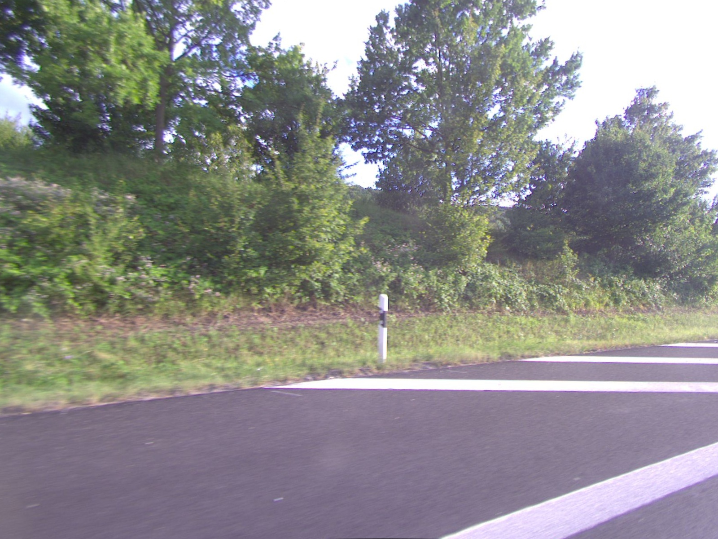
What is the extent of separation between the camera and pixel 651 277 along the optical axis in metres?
16.4

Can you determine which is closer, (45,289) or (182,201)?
(45,289)

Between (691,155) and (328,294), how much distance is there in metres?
18.7

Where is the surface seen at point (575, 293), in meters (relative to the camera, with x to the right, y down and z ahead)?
(6.94, 0.72, 13.68)

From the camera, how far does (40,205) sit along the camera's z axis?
327 inches

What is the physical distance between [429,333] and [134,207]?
7067 mm

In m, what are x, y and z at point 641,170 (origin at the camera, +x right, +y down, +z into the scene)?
(10.02, -3.39, 15.06)

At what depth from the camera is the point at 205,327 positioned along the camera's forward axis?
315 inches

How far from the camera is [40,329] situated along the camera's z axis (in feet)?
23.3

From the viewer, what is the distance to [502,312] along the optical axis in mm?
11682

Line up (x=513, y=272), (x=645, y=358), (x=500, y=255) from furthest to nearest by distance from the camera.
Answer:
(x=500, y=255)
(x=513, y=272)
(x=645, y=358)

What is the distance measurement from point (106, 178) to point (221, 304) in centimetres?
493

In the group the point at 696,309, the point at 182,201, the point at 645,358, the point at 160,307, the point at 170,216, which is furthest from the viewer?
the point at 696,309

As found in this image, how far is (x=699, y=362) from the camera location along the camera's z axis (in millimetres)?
6981

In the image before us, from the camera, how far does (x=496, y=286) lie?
11857 millimetres

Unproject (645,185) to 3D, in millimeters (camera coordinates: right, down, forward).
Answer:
(10328, -2924, 15326)

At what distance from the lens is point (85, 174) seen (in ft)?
35.8

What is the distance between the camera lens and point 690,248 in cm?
1732

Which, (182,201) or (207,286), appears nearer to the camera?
(207,286)

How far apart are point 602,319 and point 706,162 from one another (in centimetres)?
1121

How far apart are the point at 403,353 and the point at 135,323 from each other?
4529 mm

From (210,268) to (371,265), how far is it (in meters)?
3.69

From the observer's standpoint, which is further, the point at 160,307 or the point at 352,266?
the point at 352,266
